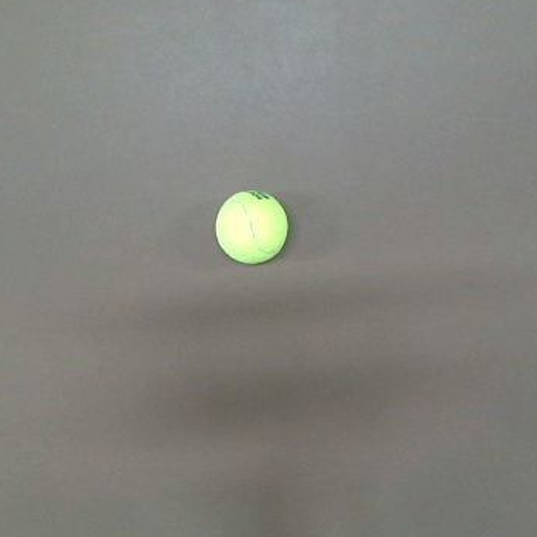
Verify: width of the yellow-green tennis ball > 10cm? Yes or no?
no
